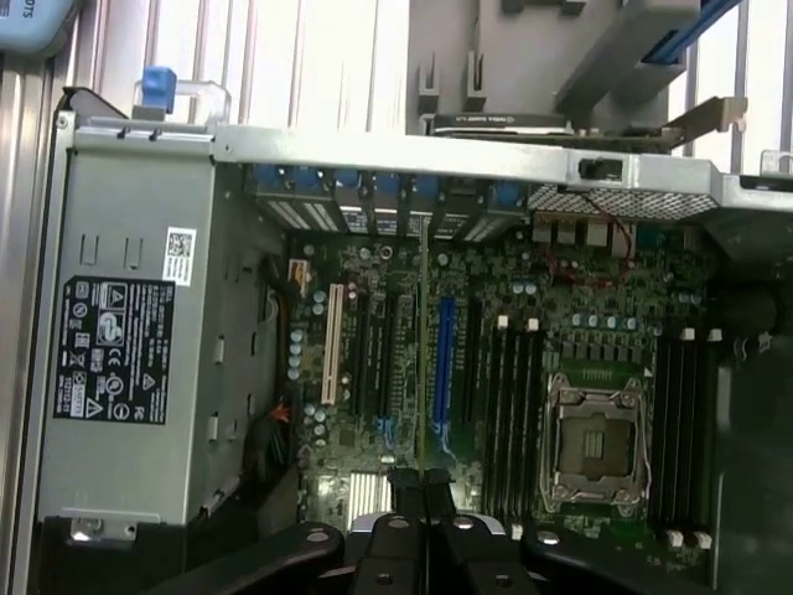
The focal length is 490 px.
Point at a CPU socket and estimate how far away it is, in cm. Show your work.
Pixel: (592, 427)
Endpoints: (592, 503), (598, 389)
Size in the image = √((598 − 592)² + (503 − 389)²) = 114 px
Real size ≈ 8.4 cm
Distance from the camera = focal length × real size / size in the image = 490 × 8.4 / 114 = 36.1 cm
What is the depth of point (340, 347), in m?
0.358
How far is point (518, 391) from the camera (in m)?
0.361
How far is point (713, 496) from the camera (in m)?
0.358
